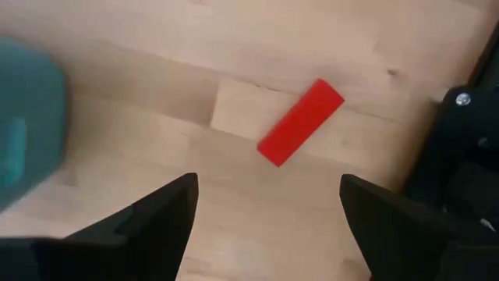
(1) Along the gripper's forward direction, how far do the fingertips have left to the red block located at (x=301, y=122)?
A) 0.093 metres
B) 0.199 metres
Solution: A
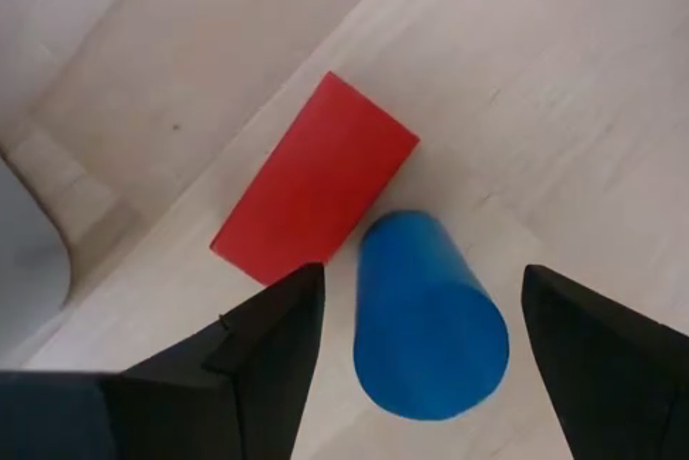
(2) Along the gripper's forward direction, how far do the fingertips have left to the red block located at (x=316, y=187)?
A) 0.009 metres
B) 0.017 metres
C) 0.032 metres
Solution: C
